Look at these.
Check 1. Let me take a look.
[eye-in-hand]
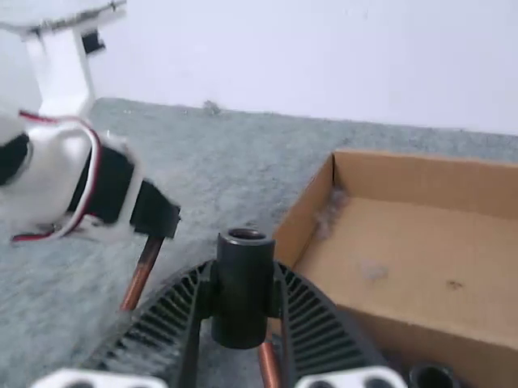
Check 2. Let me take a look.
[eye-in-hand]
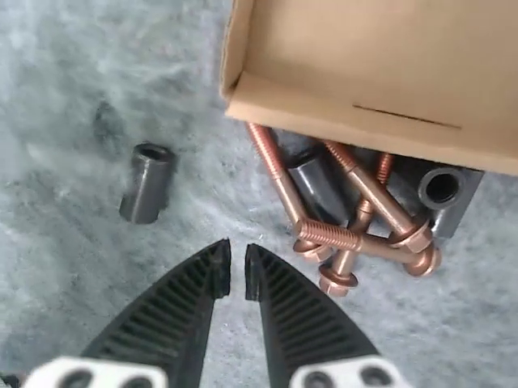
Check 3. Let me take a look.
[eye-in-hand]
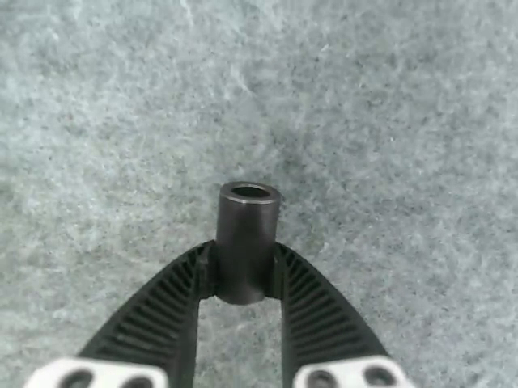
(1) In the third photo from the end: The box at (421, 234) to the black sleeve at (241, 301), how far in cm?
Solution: 19.2
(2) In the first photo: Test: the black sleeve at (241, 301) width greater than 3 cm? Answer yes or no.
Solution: No.
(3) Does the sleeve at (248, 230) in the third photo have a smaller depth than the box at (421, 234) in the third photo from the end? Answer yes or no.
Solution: Yes.
